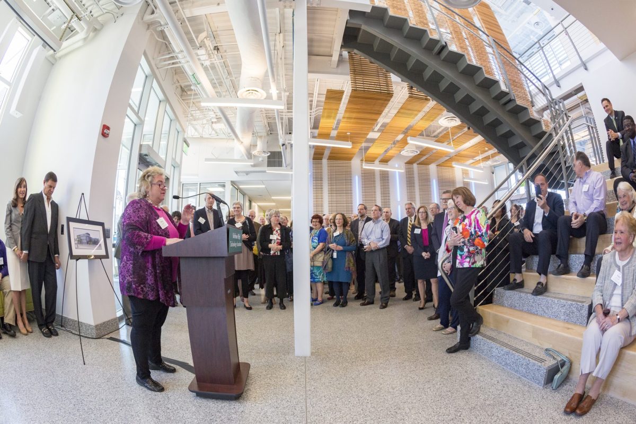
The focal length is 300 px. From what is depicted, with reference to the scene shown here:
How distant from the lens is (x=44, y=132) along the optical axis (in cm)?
387

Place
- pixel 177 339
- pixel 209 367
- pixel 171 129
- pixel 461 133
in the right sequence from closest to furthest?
pixel 209 367 < pixel 177 339 < pixel 171 129 < pixel 461 133

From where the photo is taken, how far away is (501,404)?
1762 millimetres

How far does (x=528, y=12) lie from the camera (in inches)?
311

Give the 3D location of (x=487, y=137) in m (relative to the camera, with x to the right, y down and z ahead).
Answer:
(3.19, -1.41, 5.72)

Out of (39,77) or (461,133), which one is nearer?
(39,77)

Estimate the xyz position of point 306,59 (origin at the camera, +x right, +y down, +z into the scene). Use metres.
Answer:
(-0.12, -1.55, 3.08)

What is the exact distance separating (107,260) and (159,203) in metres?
2.04

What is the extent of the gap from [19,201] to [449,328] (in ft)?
15.8

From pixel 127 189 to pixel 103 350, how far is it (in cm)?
349

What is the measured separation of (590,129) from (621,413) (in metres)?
5.41

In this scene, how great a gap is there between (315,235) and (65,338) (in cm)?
318

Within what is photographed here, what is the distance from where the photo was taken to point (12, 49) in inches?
153

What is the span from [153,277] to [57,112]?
3.38 meters

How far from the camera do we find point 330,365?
2.39m

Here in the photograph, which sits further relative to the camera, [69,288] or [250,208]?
[250,208]

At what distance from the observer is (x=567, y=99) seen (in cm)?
791

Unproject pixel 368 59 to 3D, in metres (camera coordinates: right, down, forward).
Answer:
(0.92, -2.78, 5.55)

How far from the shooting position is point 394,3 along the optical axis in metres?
5.06

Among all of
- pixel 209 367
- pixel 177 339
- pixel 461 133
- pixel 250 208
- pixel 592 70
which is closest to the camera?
pixel 209 367

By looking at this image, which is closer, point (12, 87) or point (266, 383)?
point (266, 383)

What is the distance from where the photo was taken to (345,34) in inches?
212

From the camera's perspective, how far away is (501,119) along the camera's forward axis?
521 cm
